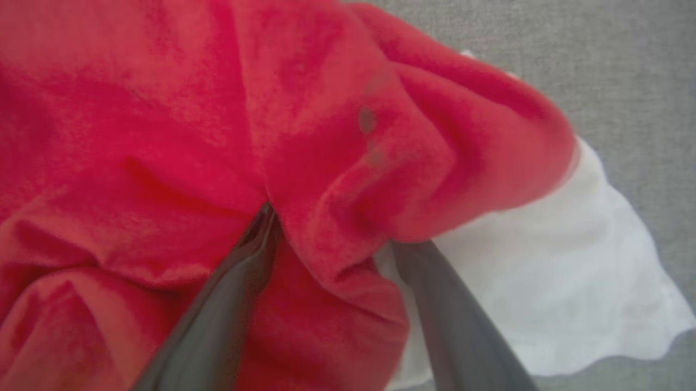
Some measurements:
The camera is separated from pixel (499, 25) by 8.4 cm.
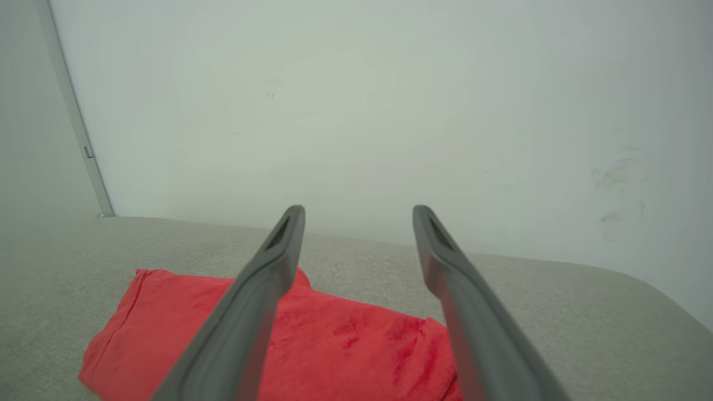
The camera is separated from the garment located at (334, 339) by 22.1 cm.
